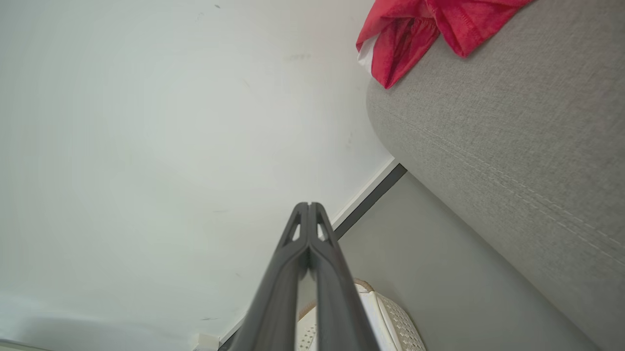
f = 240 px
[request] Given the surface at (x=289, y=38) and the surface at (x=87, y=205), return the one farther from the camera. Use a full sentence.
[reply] Depth comparison of the surface at (x=289, y=38) and the surface at (x=87, y=205): the farther is the surface at (x=87, y=205).
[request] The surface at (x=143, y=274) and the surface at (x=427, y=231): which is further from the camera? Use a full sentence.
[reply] When the surface at (x=143, y=274) and the surface at (x=427, y=231) are compared by camera distance, the farther is the surface at (x=143, y=274).
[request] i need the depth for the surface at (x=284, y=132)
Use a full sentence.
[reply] From the viewpoint of this photo, the surface at (x=284, y=132) is 0.568 m away.
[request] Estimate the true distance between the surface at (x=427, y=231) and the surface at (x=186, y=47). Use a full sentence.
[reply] The segment joining the surface at (x=427, y=231) and the surface at (x=186, y=47) has a length of 0.648 m.
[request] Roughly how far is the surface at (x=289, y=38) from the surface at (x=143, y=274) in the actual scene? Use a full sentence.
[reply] The distance separating the surface at (x=289, y=38) and the surface at (x=143, y=274) is roughly 0.786 m.
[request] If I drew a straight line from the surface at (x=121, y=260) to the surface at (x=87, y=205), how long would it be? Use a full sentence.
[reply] In the real scene, the surface at (x=121, y=260) and the surface at (x=87, y=205) are separated by 0.199 m, point to point.
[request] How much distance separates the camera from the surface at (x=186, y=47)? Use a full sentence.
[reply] The distance between the camera and the surface at (x=186, y=47) comes out to 0.445 m.
